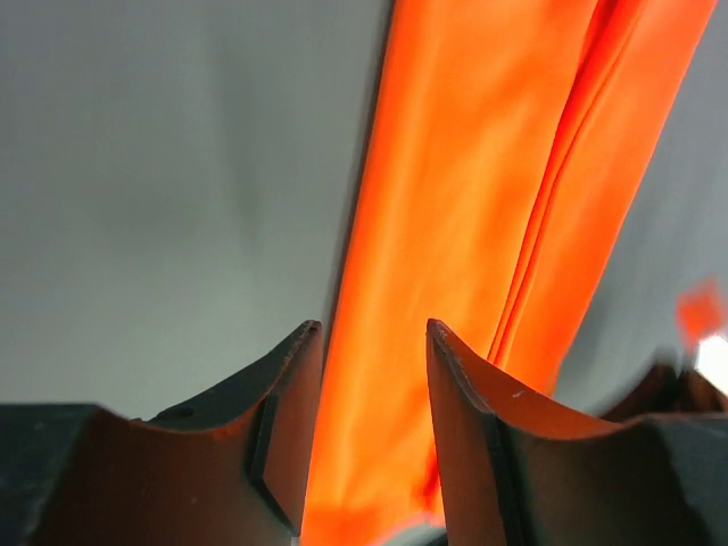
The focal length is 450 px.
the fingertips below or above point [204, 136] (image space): Below.
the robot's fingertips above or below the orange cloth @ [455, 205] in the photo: Below.
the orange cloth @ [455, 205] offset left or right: Right 4.2cm.
